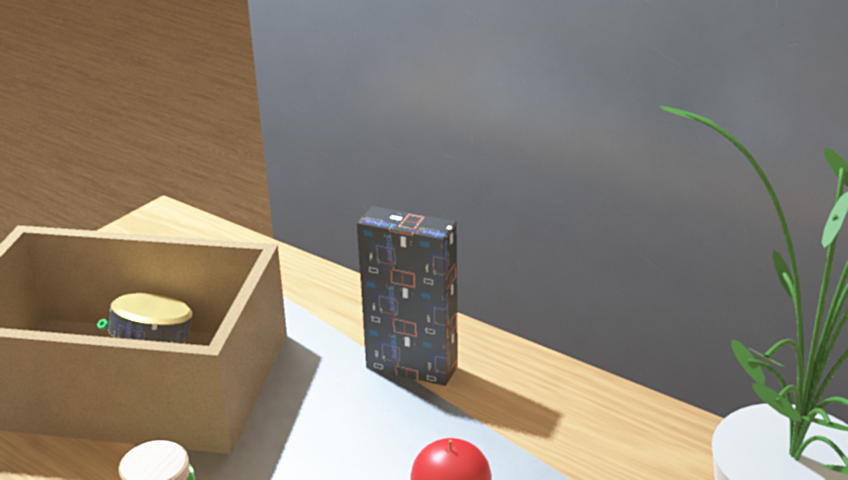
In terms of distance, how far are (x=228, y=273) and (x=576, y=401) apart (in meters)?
0.40

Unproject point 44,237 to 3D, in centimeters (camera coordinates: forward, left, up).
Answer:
(124.6, 41.8, 0.3)

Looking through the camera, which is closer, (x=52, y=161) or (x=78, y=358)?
(x=78, y=358)

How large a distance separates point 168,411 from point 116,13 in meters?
4.02

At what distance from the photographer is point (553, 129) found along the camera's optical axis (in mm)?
1373

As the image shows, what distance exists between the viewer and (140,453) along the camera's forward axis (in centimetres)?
95.1

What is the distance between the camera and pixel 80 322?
1300mm

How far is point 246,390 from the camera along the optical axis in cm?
113.7

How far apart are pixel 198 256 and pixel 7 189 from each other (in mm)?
2460

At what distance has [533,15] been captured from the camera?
131.9 centimetres

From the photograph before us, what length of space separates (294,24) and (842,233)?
2.557 ft

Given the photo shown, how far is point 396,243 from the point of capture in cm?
111.9

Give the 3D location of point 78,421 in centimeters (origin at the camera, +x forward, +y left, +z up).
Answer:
(111.8, 34.2, -17.9)

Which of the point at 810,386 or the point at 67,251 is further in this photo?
the point at 67,251

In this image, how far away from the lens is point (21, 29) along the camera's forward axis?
4659 mm

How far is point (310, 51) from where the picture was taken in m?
1.57

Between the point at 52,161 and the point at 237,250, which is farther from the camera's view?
the point at 52,161
